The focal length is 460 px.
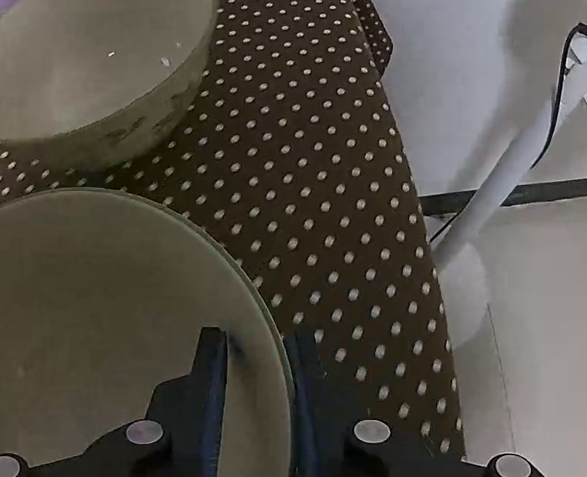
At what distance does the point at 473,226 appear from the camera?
0.66 m

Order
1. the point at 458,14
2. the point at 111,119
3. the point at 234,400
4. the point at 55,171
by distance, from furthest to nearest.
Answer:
1. the point at 458,14
2. the point at 55,171
3. the point at 111,119
4. the point at 234,400

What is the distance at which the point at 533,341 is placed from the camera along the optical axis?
0.89m

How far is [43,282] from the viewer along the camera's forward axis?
13.0 centimetres

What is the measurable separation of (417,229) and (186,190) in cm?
11.0

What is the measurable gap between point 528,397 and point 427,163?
0.54 metres

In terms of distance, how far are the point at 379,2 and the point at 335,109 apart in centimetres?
31.6

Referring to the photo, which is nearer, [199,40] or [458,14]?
[199,40]

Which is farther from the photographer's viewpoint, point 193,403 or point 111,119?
point 111,119

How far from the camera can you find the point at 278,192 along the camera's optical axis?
0.21m

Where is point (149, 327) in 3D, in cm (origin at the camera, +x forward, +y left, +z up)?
(13.3, 4.3, -2.7)

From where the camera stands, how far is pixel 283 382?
0.10m

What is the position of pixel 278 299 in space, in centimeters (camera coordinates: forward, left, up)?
(19.4, 0.6, -2.6)

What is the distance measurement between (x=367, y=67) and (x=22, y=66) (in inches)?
7.39

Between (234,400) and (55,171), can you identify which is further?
(55,171)

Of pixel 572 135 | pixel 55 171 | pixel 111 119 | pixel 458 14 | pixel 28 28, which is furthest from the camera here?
pixel 572 135

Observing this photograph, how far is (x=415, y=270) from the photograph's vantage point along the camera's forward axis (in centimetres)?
19.9

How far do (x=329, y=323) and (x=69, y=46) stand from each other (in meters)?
0.19

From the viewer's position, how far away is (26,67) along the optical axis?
19.5cm

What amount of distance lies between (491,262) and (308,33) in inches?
32.94

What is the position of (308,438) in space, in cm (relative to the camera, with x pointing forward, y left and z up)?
(8.0, -0.3, -3.7)

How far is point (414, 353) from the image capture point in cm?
18.3

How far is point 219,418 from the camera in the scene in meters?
0.09
